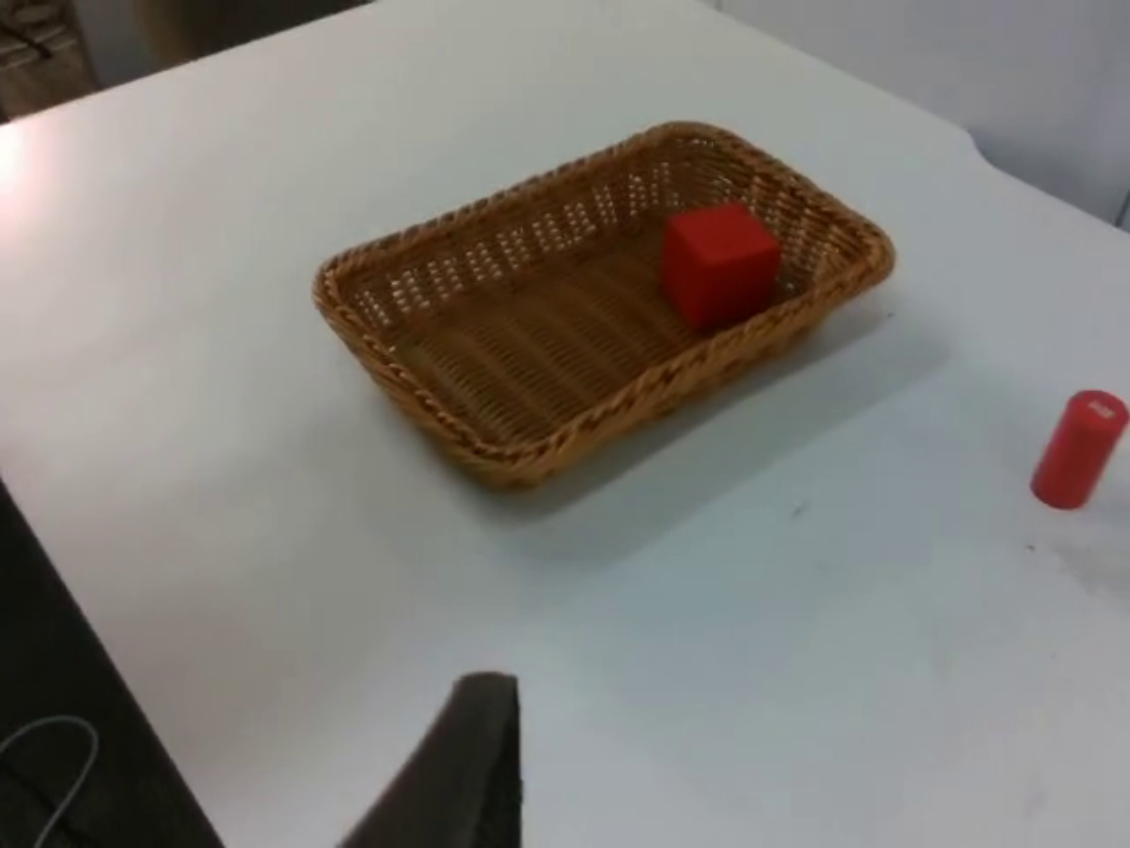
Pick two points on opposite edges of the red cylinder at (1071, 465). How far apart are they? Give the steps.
True size: about 6.6 cm
Edge pixels: (1051, 506), (1107, 393)
Size in pixels = sqrt((1107 - 1051)^2 + (506 - 393)^2) = 126 px
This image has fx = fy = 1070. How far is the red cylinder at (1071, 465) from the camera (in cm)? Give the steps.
Distance from the camera = focal length * true size / size in pixels = 1070 * 6.6 / 126 = 56.0 cm
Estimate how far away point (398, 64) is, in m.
0.891
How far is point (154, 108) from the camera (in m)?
0.842
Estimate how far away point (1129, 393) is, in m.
0.623
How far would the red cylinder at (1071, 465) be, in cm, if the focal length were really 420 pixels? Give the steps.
Distance from the camera = focal length * true size / size in pixels = 420 * 6.6 / 126 = 22.0 cm
